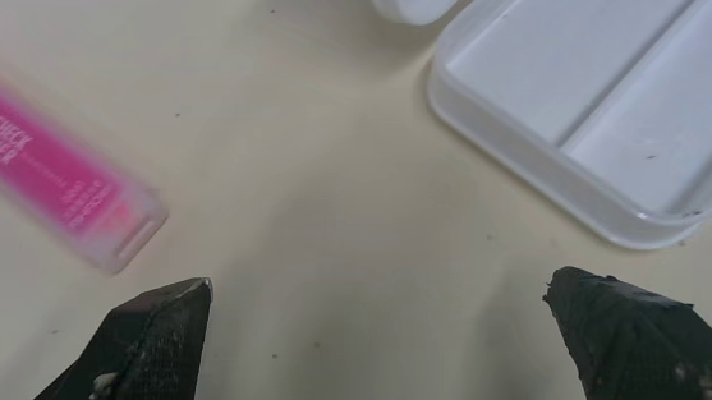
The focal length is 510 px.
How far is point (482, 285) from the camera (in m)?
0.131
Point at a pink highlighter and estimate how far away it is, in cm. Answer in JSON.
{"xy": [106, 215], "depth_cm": 13.2}
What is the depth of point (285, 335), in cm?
12.9
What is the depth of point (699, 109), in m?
0.143
